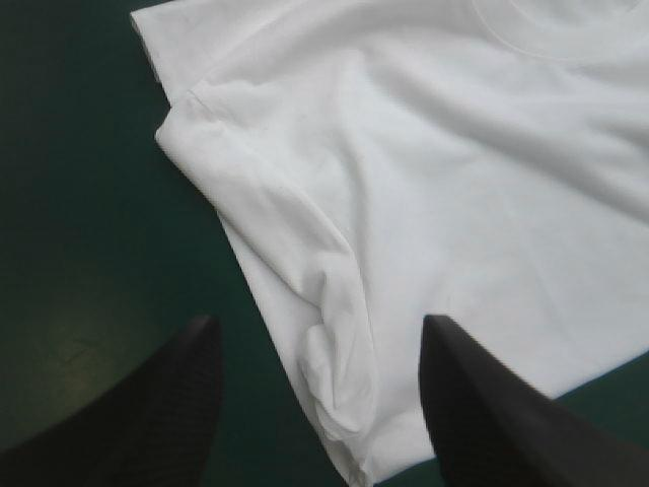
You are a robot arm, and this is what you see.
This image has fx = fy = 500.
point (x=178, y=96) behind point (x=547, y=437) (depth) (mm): 223
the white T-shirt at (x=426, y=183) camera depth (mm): 304
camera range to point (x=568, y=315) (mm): 307
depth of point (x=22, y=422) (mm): 281
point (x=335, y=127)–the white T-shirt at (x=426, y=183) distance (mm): 65
